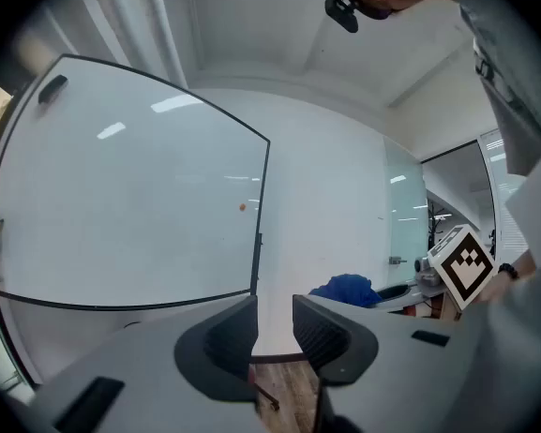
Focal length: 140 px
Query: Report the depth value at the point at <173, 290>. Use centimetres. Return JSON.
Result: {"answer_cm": 46.0}
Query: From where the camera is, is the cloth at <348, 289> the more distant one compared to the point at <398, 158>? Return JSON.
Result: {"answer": false}
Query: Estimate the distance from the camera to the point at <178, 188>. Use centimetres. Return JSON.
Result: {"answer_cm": 49.8}
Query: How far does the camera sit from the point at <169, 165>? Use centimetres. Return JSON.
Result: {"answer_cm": 46.9}
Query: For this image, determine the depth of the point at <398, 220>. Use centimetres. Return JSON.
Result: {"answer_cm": 119.4}
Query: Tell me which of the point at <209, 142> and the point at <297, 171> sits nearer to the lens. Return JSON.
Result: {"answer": "point at <209, 142>"}
